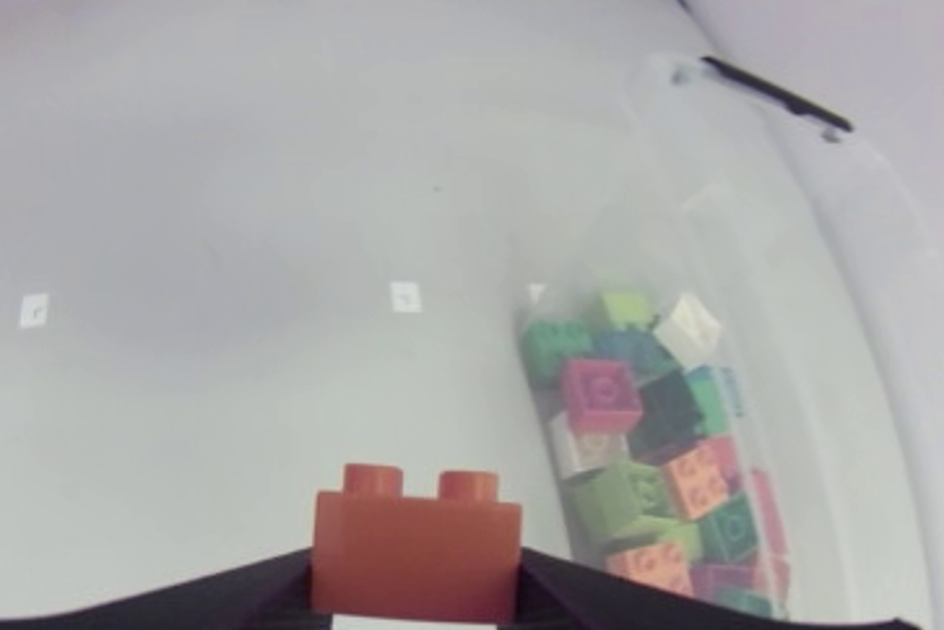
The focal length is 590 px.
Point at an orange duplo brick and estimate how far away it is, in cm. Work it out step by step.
Position in the image: (412, 553)
Edge pixels: (316, 537), (518, 550)
Apparent span = sqrt((518 - 316)**2 + (550 - 537)**2) = 202 px
True span ~ 2.9 cm
Distance = focal length * true span / apparent span = 590 * 2.9 / 202 = 8.5 cm
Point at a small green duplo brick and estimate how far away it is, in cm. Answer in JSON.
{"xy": [724, 524], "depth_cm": 16.9}
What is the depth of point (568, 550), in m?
0.29
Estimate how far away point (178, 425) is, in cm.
25.7
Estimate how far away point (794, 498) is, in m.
0.13
